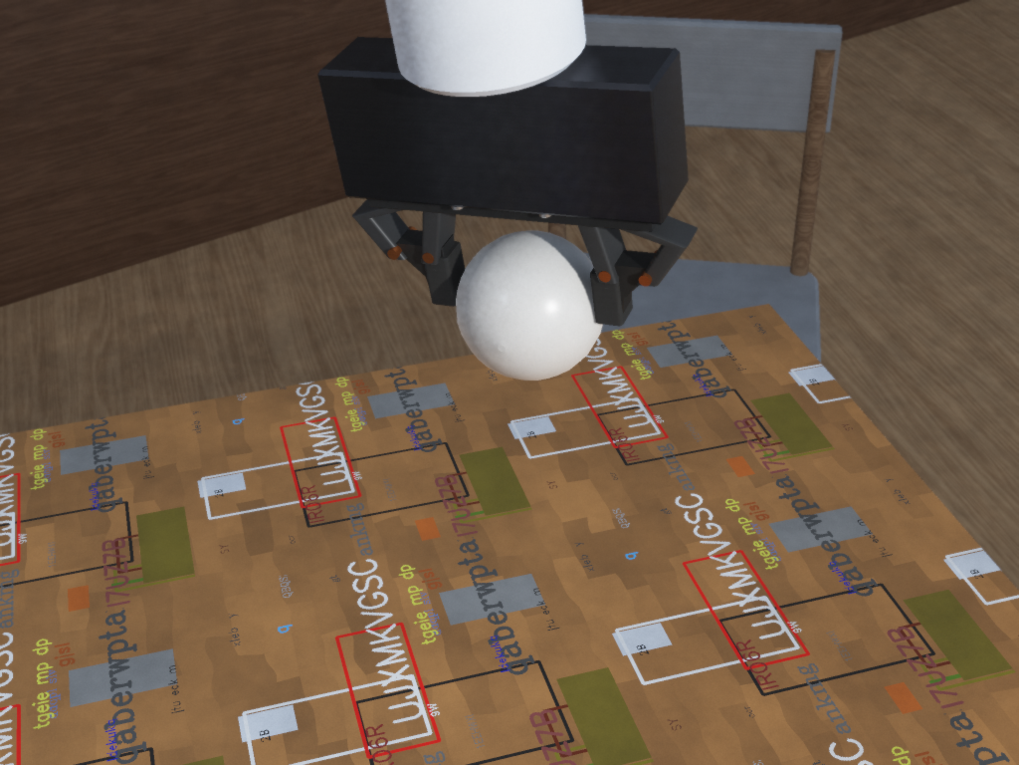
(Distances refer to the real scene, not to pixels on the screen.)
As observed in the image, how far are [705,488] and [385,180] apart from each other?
1.671ft

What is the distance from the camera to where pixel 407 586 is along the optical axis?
0.875m

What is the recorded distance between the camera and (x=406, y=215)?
10.904ft

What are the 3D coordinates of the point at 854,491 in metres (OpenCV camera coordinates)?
(0.236, 0.074, 0.946)

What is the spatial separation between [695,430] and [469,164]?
559mm

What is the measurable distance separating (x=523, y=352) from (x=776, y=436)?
532 mm

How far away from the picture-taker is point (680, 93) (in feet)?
1.513

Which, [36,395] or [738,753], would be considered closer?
[738,753]

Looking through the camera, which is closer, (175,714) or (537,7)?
(537,7)

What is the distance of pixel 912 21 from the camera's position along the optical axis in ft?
14.315

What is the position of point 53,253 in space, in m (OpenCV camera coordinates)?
(-0.992, -0.280, 3.013)

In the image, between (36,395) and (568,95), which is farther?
(36,395)

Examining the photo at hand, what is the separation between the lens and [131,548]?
0.908 metres

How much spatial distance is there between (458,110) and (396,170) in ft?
0.126

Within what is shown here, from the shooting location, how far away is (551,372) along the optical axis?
51.6cm

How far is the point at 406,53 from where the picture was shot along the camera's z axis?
447 millimetres

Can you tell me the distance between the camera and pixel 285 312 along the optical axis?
2.964m

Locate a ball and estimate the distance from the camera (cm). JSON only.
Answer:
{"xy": [527, 306], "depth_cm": 49.8}
